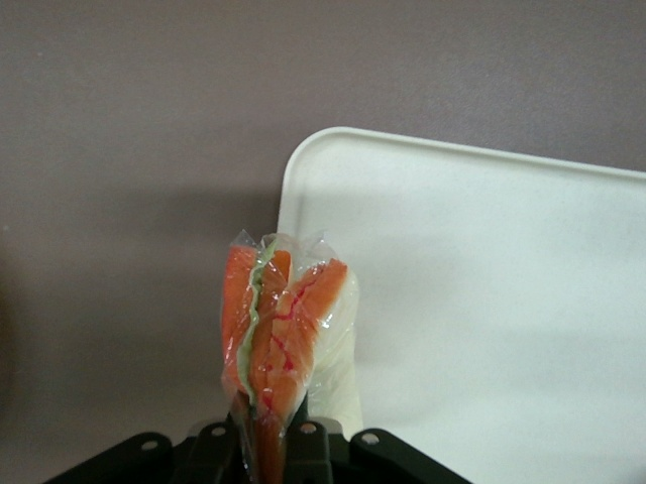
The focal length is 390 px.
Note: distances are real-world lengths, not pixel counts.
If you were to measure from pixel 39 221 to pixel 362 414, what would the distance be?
0.266m

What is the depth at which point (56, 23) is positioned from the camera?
246 mm

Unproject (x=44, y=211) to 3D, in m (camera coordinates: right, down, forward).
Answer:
(-0.198, -0.025, 0.274)

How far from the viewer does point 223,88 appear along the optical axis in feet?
0.800

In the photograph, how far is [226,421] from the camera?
0.400 ft

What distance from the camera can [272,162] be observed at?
25.0 centimetres

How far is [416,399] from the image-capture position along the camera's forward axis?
270mm

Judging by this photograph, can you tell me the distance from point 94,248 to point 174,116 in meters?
0.111

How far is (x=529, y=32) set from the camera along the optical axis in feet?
0.725

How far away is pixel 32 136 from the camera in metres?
0.263

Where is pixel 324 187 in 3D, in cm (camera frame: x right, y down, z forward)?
(-0.1, -3.8, 24.6)

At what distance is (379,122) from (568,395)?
21.9cm

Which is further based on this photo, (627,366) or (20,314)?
(20,314)

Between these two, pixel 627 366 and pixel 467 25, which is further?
pixel 627 366

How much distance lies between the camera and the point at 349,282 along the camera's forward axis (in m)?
0.185

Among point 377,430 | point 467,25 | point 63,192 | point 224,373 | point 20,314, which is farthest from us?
point 20,314

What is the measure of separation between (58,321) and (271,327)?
221 millimetres

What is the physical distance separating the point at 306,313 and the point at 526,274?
15.7 centimetres

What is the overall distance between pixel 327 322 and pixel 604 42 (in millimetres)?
219

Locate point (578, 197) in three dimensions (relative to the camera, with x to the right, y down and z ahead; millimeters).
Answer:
(153, -30, 235)

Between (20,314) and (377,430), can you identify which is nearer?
(377,430)

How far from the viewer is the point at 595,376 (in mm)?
256

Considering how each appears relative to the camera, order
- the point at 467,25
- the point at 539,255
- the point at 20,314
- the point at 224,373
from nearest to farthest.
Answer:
the point at 224,373 < the point at 467,25 < the point at 539,255 < the point at 20,314
